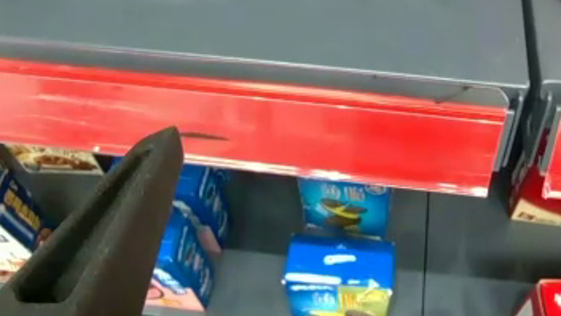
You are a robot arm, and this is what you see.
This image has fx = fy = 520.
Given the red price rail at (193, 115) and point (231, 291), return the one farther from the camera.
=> The farther one is point (231, 291).
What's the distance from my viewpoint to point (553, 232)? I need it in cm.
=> The depth is 53.7 centimetres.
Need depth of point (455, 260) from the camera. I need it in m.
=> Close to 0.538 metres.
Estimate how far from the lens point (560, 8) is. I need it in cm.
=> Close to 21.0 centimetres.
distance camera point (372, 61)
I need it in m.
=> Close to 0.204 metres.
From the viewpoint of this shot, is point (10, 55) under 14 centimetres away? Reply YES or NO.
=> NO
